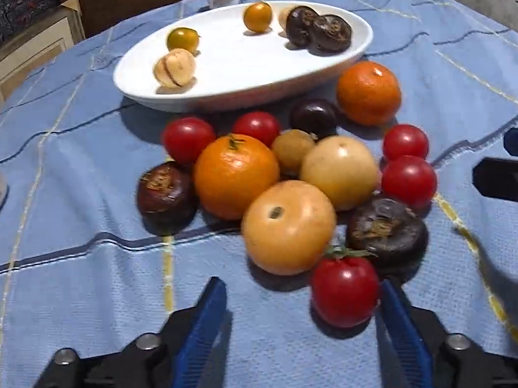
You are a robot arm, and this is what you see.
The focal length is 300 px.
<question>Let me know the depth of the desk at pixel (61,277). Give it in meters. Round it.</question>
<answer>0.14</answer>
<question>How wide do my fingers need to spread to hold the dark brown wrinkled fruit (meters)? Round it.</question>
<answer>0.04</answer>
<question>i need the depth for the dark brown wrinkled fruit
Give it in meters. Round it.</question>
<answer>0.13</answer>
<question>Looking at this photo, what's the depth of the small glossy red tomato (meters)? Round it.</question>
<answer>0.11</answer>
